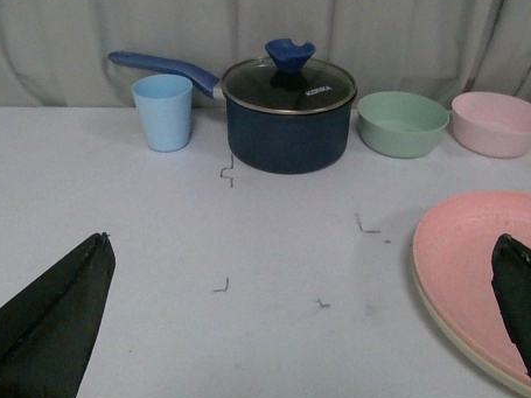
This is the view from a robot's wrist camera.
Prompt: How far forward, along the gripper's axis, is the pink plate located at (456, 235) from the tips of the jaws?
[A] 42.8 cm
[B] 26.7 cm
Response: B

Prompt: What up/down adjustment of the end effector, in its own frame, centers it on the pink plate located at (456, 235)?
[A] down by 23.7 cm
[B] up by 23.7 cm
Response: A

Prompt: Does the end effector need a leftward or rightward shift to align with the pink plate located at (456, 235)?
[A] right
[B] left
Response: A

